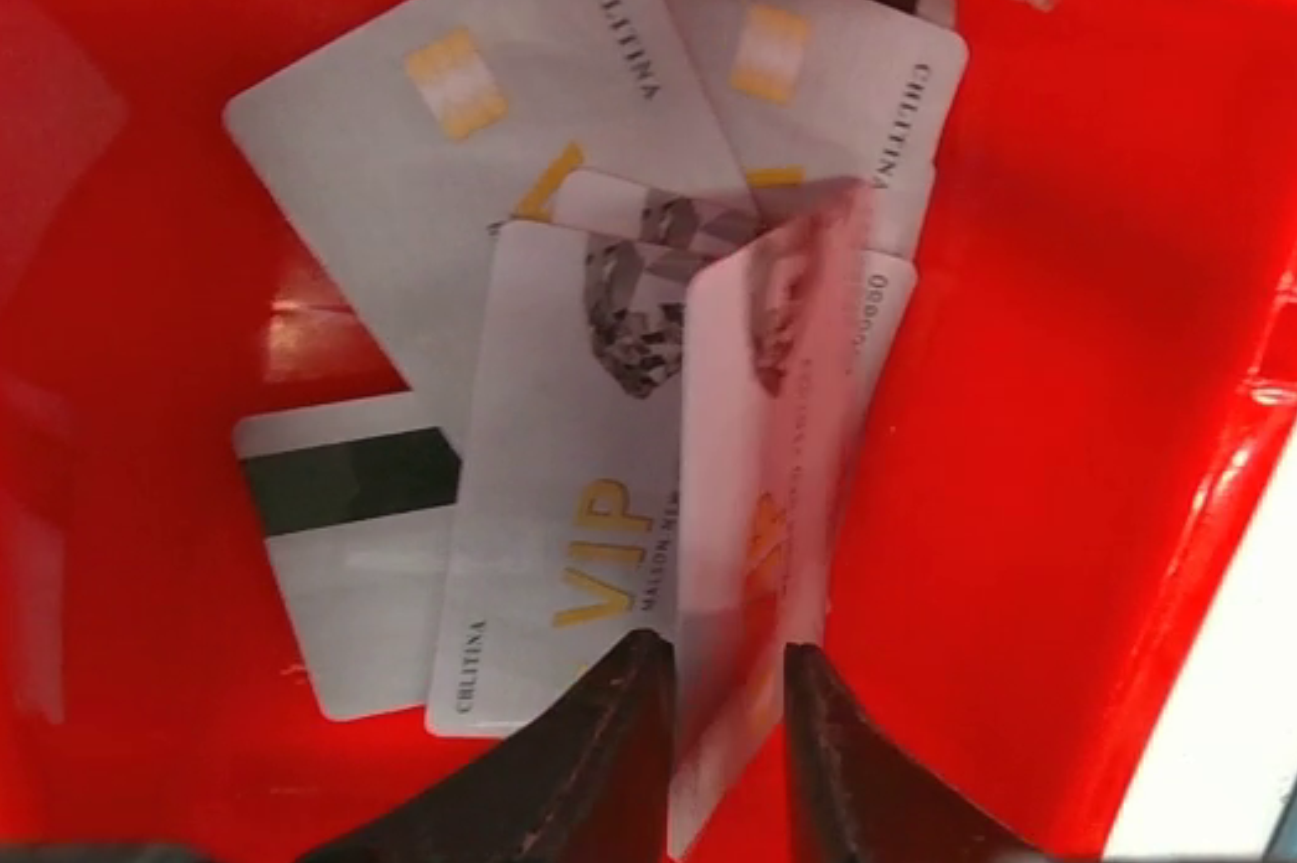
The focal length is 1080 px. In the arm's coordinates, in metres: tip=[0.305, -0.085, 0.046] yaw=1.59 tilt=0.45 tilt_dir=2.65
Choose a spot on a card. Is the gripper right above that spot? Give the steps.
Card: at (345, 464)
Spot straight below the gripper: (723, 660)
Error right in the image ≈ -0.050 m
Error up in the image ≈ 0.022 m
Image right, in the arm's axes = (cos(yaw), sin(yaw)) = (cos(1.59), sin(1.59)) = (-0.019, 1.000)
Image up, in the arm's axes = (-sin(yaw), cos(yaw)) = (-1.000, -0.019)
Move = error right * image right + error up * image up = -0.050 * (-0.019, 1.000) + 0.022 * (-1.000, -0.019) = (-0.021, -0.050) m
New position = tip + move = (0.305, -0.085) + (-0.021, -0.050) = (0.284, -0.135) m
Length of the move = sqrt((-0.021)^2 + (-0.050)^2) = 0.054 m
Lined up (within 0.02 m)? 0.054 >= 0.02, so no
